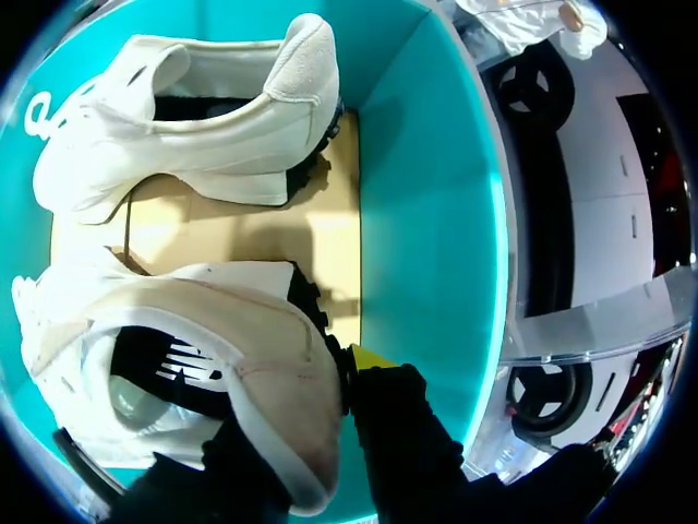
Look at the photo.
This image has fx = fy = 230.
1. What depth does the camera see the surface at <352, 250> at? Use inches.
7.7 in
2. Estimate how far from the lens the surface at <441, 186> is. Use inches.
4.1 in
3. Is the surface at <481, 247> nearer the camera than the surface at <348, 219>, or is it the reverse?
the surface at <481, 247>
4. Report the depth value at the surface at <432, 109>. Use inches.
4.0 in
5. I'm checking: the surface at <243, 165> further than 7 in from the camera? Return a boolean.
false
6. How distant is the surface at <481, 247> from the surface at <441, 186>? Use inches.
1.6 in
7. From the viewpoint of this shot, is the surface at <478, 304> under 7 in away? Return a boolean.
true
